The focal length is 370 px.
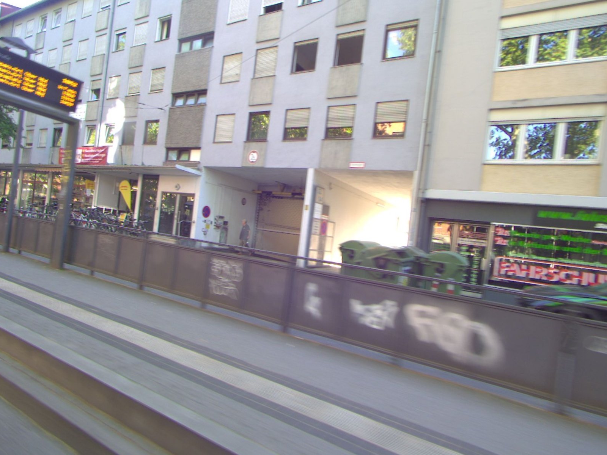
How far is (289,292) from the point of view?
460 centimetres

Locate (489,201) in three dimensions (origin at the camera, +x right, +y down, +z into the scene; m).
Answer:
(5.71, -0.77, 11.62)

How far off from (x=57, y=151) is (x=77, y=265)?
2261cm

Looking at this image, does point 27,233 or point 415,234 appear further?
point 415,234

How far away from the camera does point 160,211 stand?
64.3ft

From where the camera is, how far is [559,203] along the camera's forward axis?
10.7 metres

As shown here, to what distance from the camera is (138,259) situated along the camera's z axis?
6162 millimetres

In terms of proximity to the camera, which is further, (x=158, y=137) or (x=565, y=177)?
(x=158, y=137)

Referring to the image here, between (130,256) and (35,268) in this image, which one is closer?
(130,256)

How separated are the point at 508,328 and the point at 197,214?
53.8 ft

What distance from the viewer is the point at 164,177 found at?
1958cm

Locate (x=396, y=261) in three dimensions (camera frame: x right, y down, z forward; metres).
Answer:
(2.16, 0.75, 8.77)

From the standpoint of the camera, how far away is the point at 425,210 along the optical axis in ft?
41.8

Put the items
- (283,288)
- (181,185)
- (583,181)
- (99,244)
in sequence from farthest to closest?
1. (181,185)
2. (583,181)
3. (99,244)
4. (283,288)

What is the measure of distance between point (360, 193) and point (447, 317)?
1596 centimetres

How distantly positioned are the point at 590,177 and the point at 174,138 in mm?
17278

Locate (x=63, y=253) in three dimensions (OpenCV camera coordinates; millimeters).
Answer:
(-4544, 475, 6958)

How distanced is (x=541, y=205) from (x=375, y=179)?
613 cm

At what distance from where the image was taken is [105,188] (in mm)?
22897

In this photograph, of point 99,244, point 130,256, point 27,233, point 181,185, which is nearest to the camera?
point 130,256

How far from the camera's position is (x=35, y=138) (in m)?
26.8

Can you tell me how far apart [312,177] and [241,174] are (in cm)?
551

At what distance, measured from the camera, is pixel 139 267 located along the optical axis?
612 centimetres
